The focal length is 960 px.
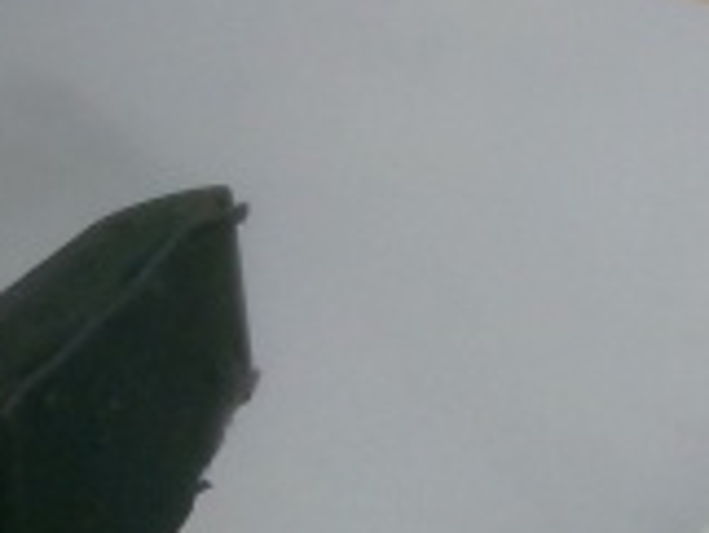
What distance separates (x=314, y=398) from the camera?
1.034 ft

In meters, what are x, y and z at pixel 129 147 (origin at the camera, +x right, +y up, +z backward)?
(-0.095, 0.053, -0.451)

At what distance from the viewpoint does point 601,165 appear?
0.382 metres

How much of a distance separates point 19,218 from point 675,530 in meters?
0.291

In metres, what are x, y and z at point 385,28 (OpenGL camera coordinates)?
(0.016, 0.124, -0.502)

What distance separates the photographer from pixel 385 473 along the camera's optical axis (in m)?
0.287

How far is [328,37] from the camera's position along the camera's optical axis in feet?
1.648

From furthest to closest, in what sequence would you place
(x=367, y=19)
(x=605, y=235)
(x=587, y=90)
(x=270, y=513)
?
(x=367, y=19)
(x=587, y=90)
(x=605, y=235)
(x=270, y=513)

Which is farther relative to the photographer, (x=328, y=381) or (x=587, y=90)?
(x=587, y=90)

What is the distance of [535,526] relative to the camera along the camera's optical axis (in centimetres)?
26.2

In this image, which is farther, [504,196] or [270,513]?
[504,196]

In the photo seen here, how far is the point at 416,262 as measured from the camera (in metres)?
0.357

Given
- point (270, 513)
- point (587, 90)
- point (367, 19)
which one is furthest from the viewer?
point (367, 19)

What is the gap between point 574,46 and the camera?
458 mm

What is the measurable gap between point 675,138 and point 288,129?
173mm

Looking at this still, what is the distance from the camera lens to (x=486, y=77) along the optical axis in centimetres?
44.9

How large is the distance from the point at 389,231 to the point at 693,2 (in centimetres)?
22.1

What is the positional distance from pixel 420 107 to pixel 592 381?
0.184 meters

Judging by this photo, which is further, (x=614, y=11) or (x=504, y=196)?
(x=614, y=11)

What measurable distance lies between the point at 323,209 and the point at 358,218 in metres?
0.017

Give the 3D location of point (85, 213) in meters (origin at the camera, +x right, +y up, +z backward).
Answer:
(-0.104, 0.023, -0.420)

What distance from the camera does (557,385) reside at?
0.977 ft

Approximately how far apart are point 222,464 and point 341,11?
296 mm
